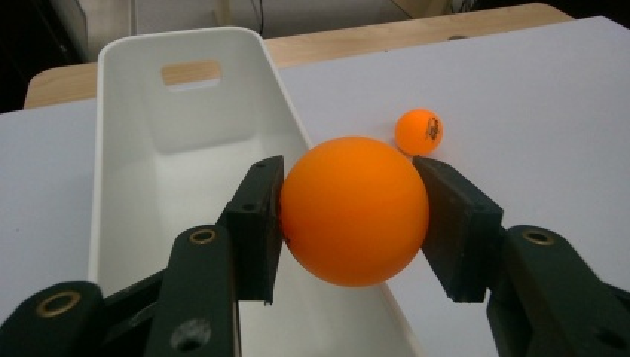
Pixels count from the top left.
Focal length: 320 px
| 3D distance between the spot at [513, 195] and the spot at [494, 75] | 185 millimetres |
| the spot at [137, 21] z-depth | 1784 millimetres |
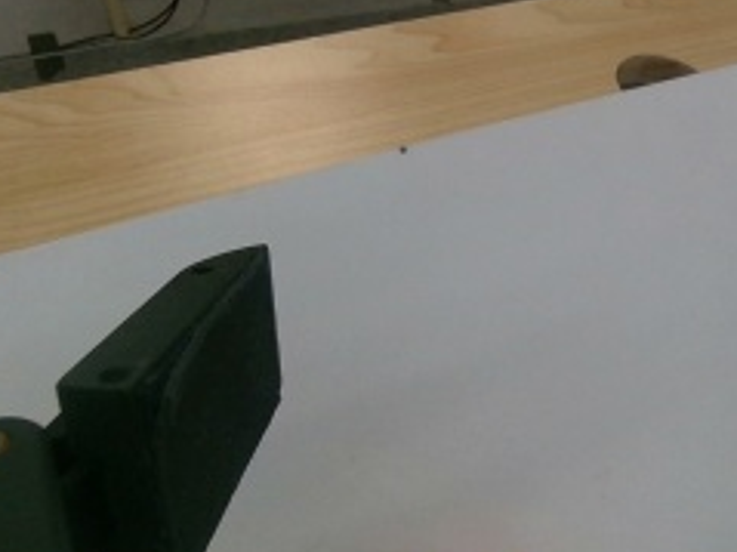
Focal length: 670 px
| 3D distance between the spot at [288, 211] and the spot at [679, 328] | 129 millimetres |
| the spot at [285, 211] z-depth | 221 millimetres |
